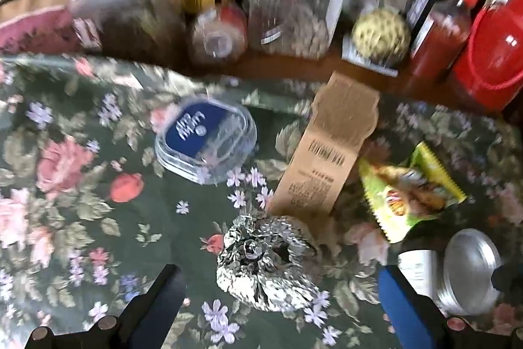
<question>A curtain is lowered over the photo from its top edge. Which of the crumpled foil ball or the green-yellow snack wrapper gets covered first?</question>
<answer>The green-yellow snack wrapper.</answer>
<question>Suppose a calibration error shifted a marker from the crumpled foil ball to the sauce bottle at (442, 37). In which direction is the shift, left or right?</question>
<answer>Right.</answer>
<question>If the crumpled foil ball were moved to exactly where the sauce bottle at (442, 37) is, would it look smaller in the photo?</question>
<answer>Yes.</answer>
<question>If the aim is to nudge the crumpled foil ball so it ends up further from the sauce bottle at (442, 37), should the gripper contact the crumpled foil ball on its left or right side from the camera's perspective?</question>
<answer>Right.</answer>
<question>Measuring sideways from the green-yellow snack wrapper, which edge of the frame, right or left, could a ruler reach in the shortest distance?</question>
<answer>Right.</answer>
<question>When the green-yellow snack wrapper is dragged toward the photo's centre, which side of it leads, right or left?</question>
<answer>Left.</answer>
